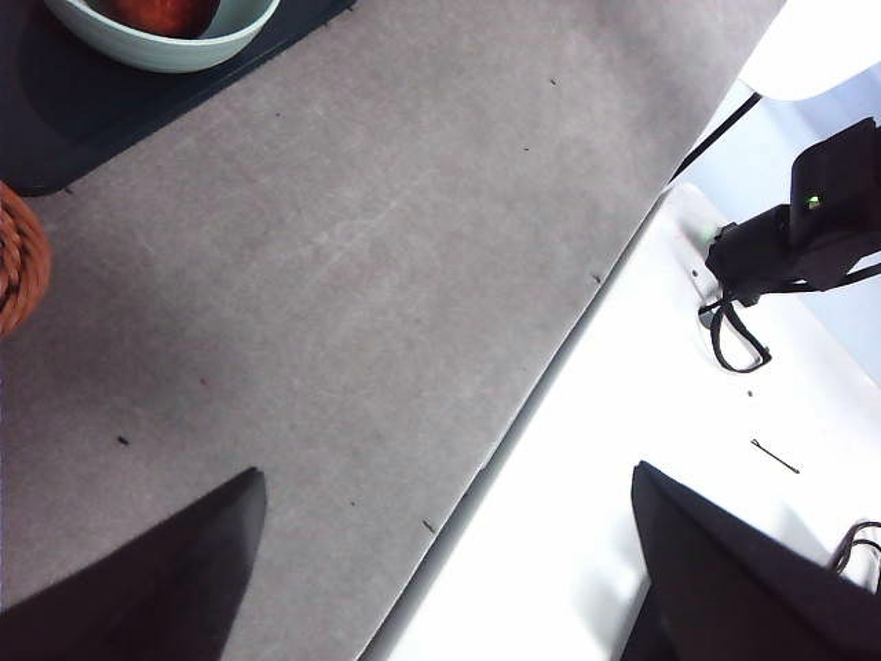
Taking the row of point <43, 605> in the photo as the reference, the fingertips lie above it.
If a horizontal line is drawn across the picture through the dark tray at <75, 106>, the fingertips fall below it.
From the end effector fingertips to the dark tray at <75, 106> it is 30 centimeters.
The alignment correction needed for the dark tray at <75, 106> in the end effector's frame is 19 centimeters left and 7 centimeters up.
